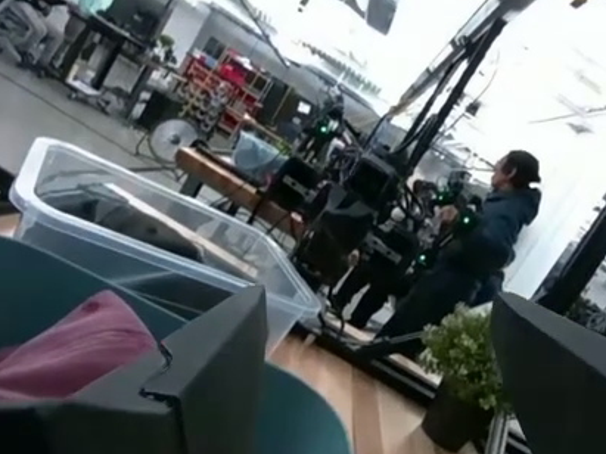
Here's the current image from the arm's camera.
Q1. How far into the scene is the spot at pixel (198, 441), counting from the camera?
A1. 0.067 m

Q2. Please report the distance between the lens and the spot at pixel (72, 379).
A2. 0.258 m

Q3. From where this photo was taken, how far away is the spot at pixel (350, 5)?
A3. 4.658 m

Q4. How much distance lies between the spot at pixel (482, 99) and the spot at pixel (471, 383), point to point?
A4. 4.373 m

